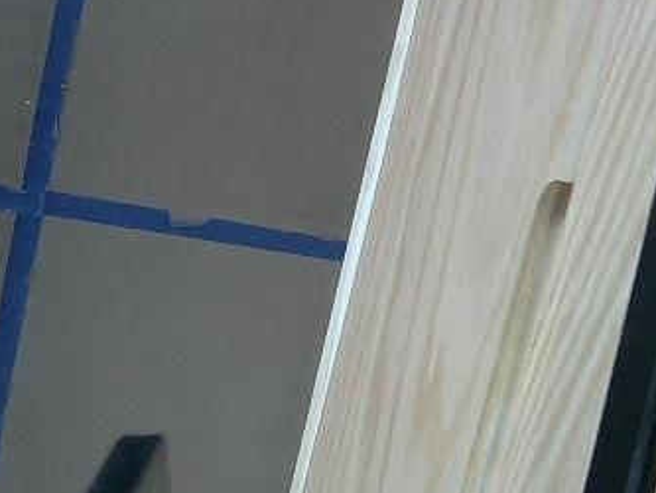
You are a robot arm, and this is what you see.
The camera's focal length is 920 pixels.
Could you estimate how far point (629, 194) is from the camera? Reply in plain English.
Point (629, 194) lies at roughly 22.7cm from the camera.
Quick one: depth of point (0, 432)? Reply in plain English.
Seen from the camera, point (0, 432) lies at a depth of 37.2cm.
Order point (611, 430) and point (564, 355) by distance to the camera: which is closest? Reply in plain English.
Looking at point (611, 430) and point (564, 355), the camera sits closer to point (611, 430).
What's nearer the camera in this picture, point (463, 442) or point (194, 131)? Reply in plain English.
Of point (463, 442) and point (194, 131), the camera is closer to point (463, 442).
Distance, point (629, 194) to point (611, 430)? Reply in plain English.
The vector from point (629, 194) to point (611, 430) has a length of 7.4cm.
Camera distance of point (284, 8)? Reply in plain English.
Point (284, 8) has a depth from the camera of 37.0cm.
